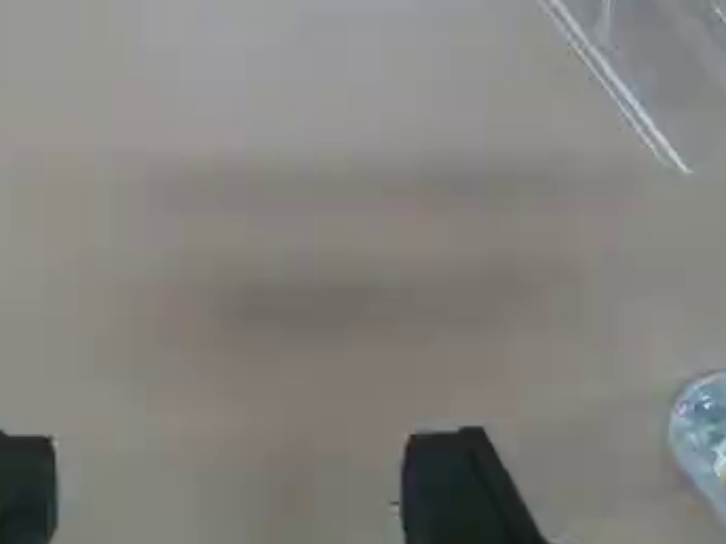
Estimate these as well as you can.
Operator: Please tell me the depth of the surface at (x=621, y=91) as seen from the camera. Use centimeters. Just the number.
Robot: 56.1
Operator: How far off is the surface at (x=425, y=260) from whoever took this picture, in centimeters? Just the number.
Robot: 59.1
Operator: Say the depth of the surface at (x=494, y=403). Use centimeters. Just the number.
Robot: 62.8
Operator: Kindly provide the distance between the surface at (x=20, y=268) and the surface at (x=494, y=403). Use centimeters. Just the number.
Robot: 36.4
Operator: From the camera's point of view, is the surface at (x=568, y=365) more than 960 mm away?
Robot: no
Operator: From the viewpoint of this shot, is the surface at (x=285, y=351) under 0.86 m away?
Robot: yes
